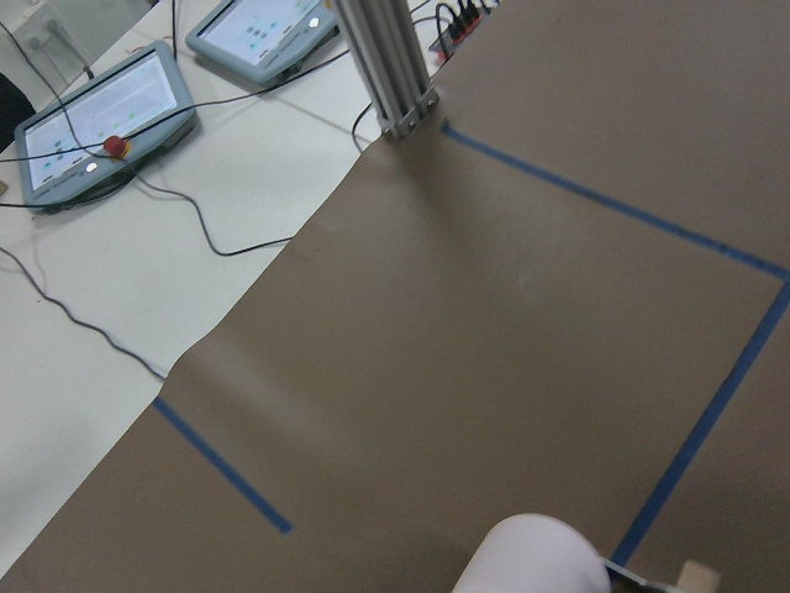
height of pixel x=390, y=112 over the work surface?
0.040 meters
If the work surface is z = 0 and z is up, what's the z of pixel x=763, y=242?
0.000 meters
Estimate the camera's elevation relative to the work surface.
0.457 meters
